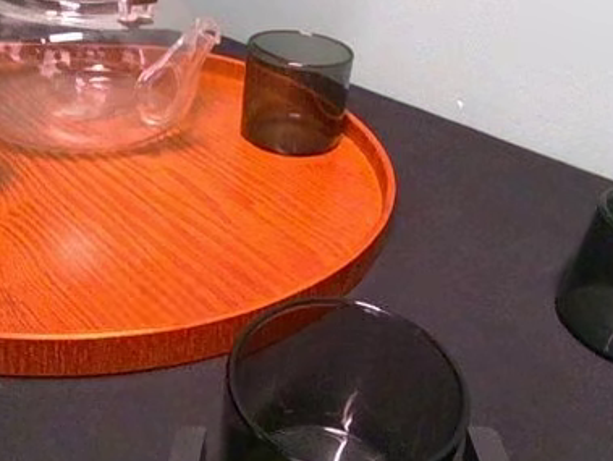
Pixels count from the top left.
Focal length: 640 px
**Question:** So how far away from us is the surface at (172, 228) in this picture? Report lengths in centimetres. Number only.
**Answer:** 31.8

**Question:** Need depth of the surface at (312, 47) from the camera. Report lengths in centimetres. Number only.
**Answer:** 42.2

**Question:** what's the real distance the surface at (312, 47) to the surface at (471, 110)
Report lengths in centimetres. Number only.
**Answer:** 15.9

